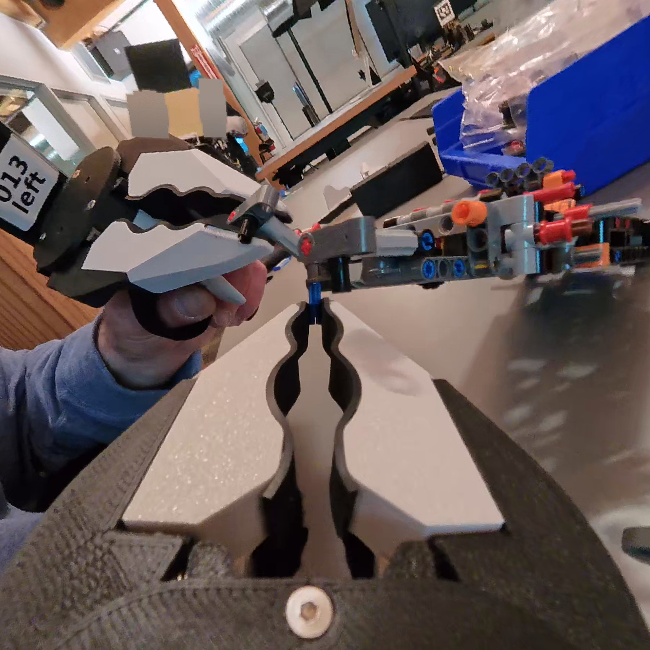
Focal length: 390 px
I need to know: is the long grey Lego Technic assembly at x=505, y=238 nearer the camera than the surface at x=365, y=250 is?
nope

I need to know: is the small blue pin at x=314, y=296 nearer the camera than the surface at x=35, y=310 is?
yep

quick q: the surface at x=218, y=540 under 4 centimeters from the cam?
nope

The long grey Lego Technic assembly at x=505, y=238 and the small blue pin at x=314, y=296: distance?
approximately 6.4 centimeters

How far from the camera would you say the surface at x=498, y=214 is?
approximately 12.7 centimeters

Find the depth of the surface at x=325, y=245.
approximately 11.6 centimeters

